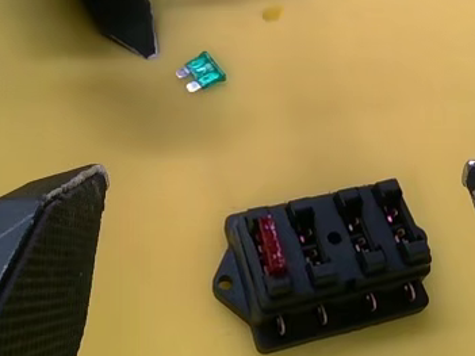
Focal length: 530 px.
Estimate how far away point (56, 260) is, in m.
0.077
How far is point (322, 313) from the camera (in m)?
0.178
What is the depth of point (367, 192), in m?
0.191
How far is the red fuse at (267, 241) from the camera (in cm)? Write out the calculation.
Physical size ≈ 1.9 cm
Endpoints: (261, 219), (277, 275)
Size in pixels = sqrt((277 - 261)^2 + (275 - 219)^2) = 58 px
Distance from the camera = focal length * physical size / size in pixels = 530 * 1.9 / 58 = 17.4 cm
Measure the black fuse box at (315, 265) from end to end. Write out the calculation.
Physical size ≈ 7.6 cm
Endpoints: (214, 293), (425, 236)
Size in pixels = sqrt((425 - 214)^2 + (293 - 236)^2) = 219 px
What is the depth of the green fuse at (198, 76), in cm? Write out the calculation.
Physical size ≈ 1.8 cm
Endpoints: (187, 85), (216, 63)
Size in pixels = sqrt((216 - 187)^2 + (85 - 63)^2) = 36 px
Distance from the camera = focal length * physical size / size in pixels = 530 * 1.8 / 36 = 26.5 cm
